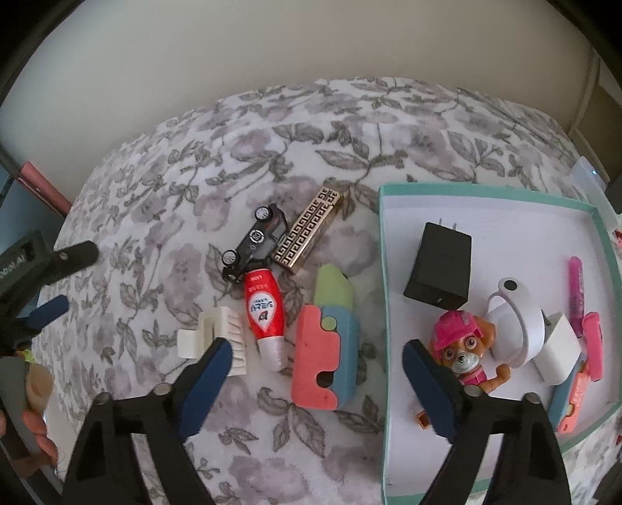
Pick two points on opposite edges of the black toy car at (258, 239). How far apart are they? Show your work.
Actual size ≈ 6.9 cm
Opposite edges: (228, 281), (281, 210)
Apparent size = √((281 - 228)² + (281 - 210)²) = 89 px
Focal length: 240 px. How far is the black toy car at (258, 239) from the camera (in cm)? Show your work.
Depth = focal length × actual size / apparent size = 240 × 6.9 / 89 = 18.6 cm
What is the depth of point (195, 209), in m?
0.25
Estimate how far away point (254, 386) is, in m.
0.17
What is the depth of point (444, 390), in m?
0.07
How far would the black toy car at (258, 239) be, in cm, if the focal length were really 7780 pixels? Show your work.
Depth = focal length × actual size / apparent size = 7780 × 6.9 / 89 = 603.2 cm
